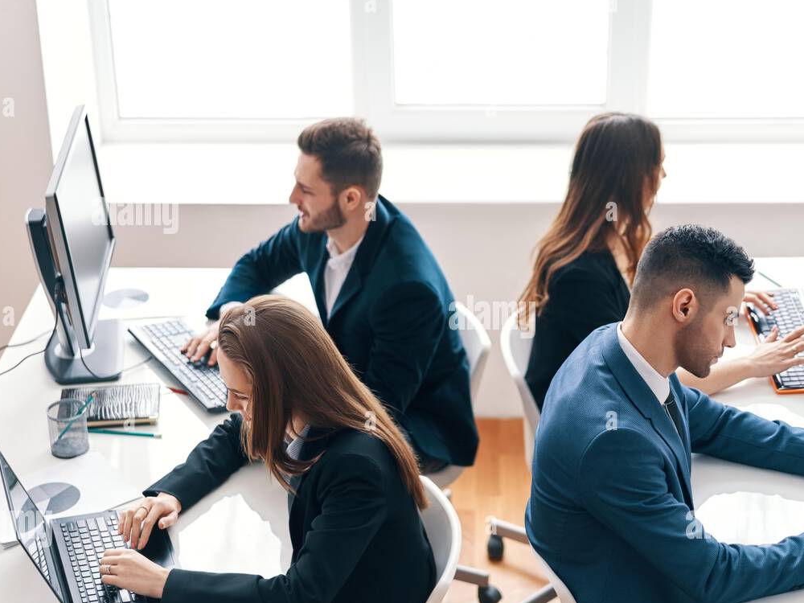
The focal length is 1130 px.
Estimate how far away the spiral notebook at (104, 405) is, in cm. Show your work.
Opposite edges: (60, 398), (160, 394)
Physical span ≈ 23.3 cm
Span in pixels = √((160 - 60)² + (398 - 394)²) = 100 px
Depth = focal length × physical span / span in pixels = 1130 × 23.3 / 100 = 263.3 cm
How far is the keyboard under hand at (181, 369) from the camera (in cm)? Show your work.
Opposite edges: (142, 321), (225, 411)
Physical span ≈ 30.4 cm
Span in pixels = √((225 - 142)² + (411 - 321)²) = 122 px
Depth = focal length × physical span / span in pixels = 1130 × 30.4 / 122 = 281.6 cm
